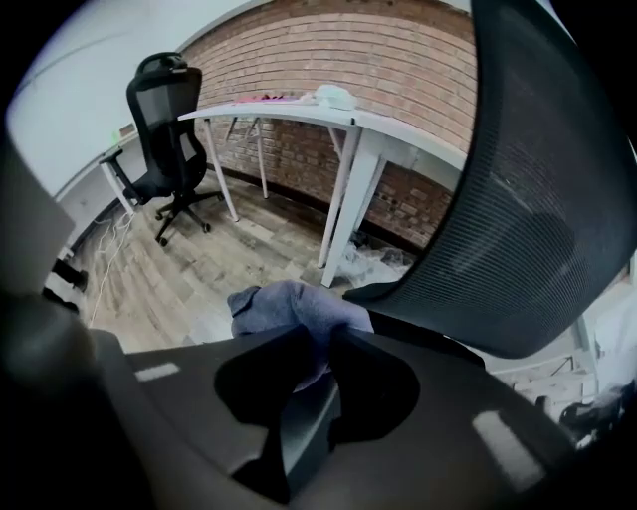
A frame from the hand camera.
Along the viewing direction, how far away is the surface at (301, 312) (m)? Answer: 0.101 m
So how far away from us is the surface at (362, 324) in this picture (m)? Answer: 0.102 m
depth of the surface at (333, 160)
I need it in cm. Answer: 85.1 cm
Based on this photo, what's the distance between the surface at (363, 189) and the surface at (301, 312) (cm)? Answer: 33.7 cm
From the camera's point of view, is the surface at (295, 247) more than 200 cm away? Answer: No
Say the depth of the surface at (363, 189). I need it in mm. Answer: 344 mm
